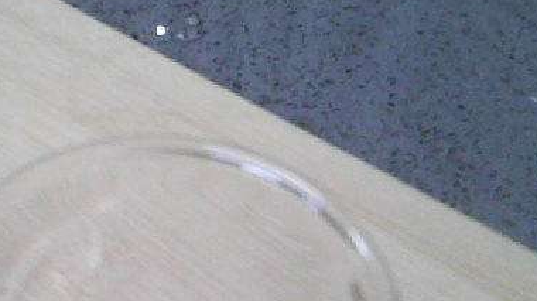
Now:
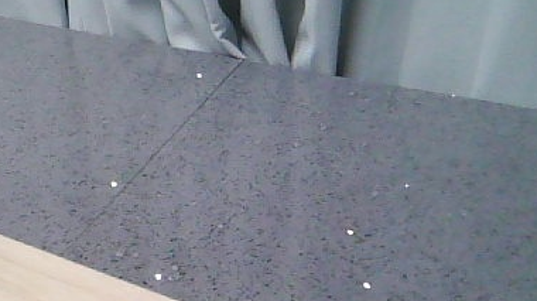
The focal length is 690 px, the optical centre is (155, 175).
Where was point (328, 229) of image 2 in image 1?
[475, 1]
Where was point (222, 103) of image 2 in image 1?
out of view
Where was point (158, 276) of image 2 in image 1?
[161, 29]
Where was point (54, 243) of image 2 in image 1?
out of view
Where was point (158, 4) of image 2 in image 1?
out of view
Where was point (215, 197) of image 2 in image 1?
out of view
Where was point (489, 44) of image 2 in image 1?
out of view
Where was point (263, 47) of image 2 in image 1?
out of view
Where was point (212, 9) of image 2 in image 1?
out of view
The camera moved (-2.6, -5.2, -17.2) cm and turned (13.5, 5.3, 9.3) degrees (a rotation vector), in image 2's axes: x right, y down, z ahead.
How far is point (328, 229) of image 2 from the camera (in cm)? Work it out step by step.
Same point in image 1: (475, 1)
Lens distortion: small
With the camera's turn undone = (475, 1) rotated by (-13.5, -5.3, -9.3) degrees = (373, 129)
Disparity in y = 129 − 229 = -100 px
Pixels from centre = 129 − 175 = -46 px
Depth = (focal length × move down − pixels from centre × move ahead) / disparity = (690 × (-5.2) − (-46) × (-17.2)) / (-100) = (-3588 − 791.2) / (-100) = -4379.2 / (-100) = 43.8 cm
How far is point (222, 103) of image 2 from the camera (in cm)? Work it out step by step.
Same point in image 1: out of view, so can't triangulate
Estimated depth ≈ 58.6 cm
